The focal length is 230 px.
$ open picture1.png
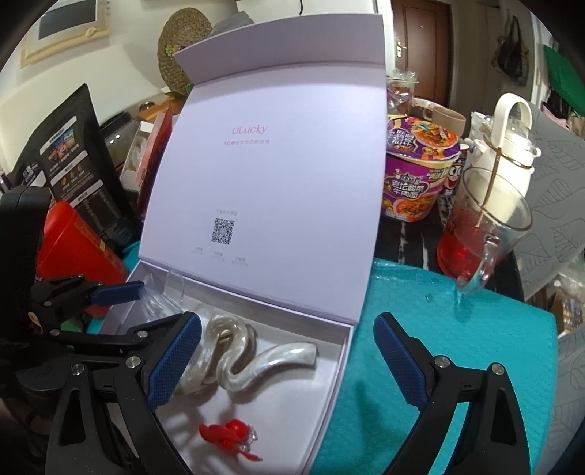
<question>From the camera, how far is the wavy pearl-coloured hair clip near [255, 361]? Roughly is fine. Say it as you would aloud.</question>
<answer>One hundred forty-nine millimetres</answer>
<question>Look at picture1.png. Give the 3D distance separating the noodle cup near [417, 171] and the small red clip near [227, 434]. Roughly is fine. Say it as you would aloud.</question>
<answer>Two hundred eighty-five millimetres</answer>
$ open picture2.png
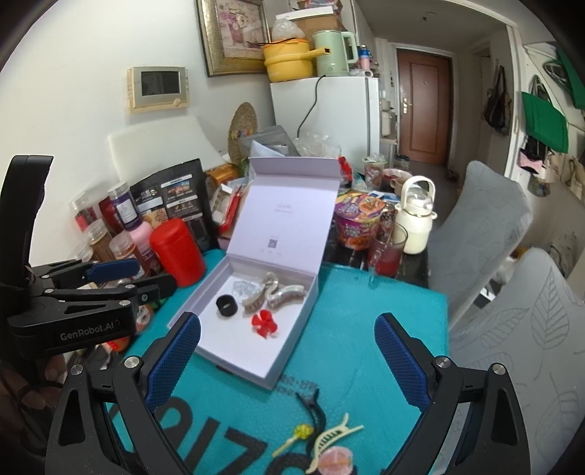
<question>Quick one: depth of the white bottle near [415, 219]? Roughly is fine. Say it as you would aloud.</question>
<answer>Four hundred fifty-nine millimetres</answer>
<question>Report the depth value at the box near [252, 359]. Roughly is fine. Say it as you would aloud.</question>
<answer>Three hundred sixty-four millimetres</answer>
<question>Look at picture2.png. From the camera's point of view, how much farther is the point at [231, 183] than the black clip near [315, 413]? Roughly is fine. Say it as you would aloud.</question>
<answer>Four hundred seventeen millimetres</answer>
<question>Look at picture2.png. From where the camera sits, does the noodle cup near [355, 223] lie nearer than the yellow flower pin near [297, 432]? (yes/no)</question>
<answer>No</answer>
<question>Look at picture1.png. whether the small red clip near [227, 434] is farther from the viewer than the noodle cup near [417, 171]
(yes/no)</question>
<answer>No</answer>
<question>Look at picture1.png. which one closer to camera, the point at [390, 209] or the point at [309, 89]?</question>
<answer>The point at [309, 89]</answer>
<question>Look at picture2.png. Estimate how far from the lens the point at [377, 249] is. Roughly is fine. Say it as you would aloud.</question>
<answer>Four hundred thirty-two millimetres</answer>
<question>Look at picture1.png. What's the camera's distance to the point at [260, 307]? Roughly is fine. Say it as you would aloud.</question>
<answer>One hundred sixty-two millimetres</answer>
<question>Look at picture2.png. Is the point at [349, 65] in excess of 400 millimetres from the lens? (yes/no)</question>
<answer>Yes</answer>
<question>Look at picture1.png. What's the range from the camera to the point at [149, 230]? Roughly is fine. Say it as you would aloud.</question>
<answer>One hundred ninety-nine millimetres</answer>
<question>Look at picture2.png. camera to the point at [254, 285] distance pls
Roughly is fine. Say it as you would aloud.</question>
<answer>Four hundred eighty-seven millimetres</answer>
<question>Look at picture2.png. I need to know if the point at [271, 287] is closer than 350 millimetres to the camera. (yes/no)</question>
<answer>No</answer>
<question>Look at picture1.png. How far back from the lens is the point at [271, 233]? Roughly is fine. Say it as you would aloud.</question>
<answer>One hundred fifty-six millimetres</answer>
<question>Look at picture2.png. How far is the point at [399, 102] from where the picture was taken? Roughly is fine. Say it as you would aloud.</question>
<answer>Two thousand six hundred seventy-one millimetres</answer>
